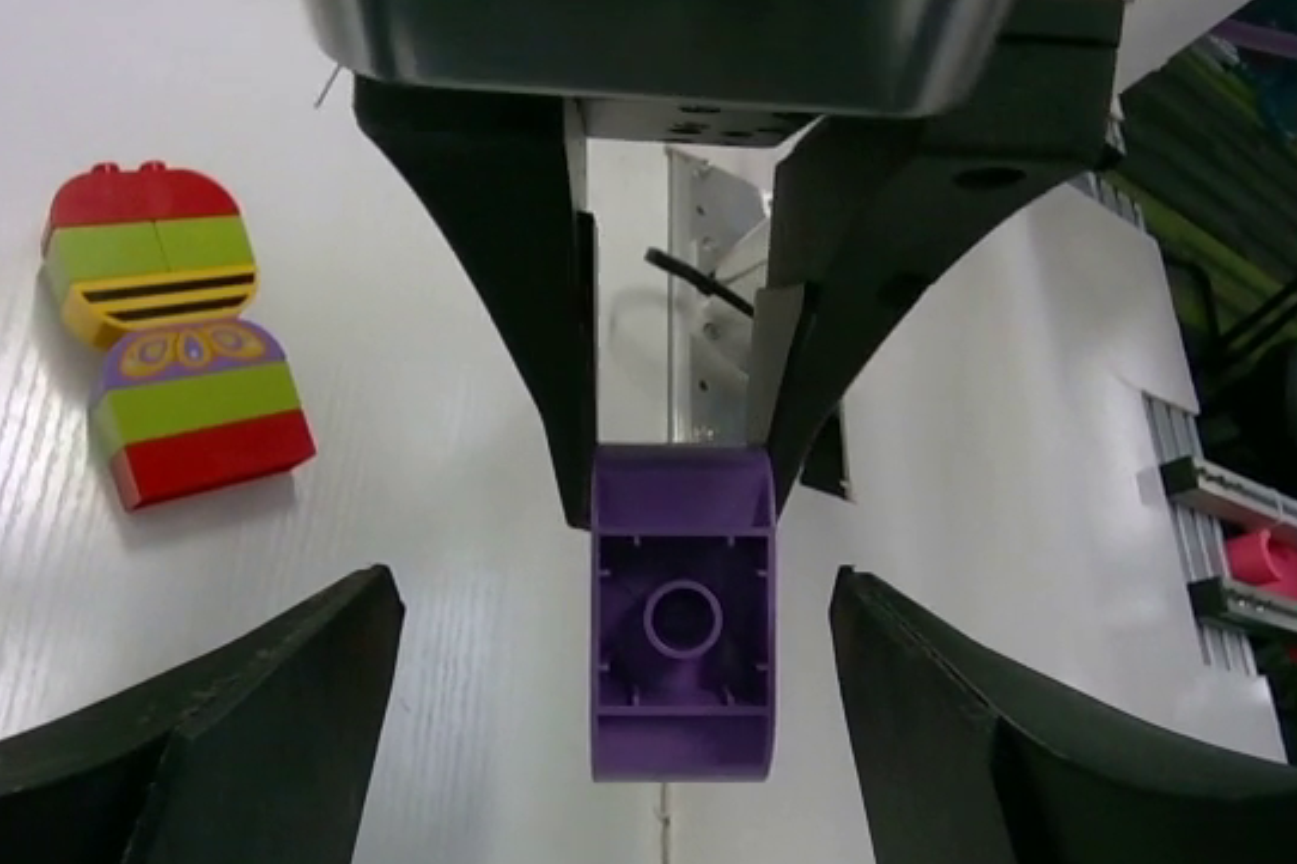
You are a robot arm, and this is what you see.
Query: If the purple brick at (683, 513) were shoved sideways into the lime brick at (238, 393), which side of the purple brick at (683, 513) would take the hit, right or left, as the camera sees it?
Result: left
Query: If every pixel's y is replaced by the image height minus y, which side of the purple brick at (683, 513) does the lime brick at (238, 393) land on, left or right?
Result: left
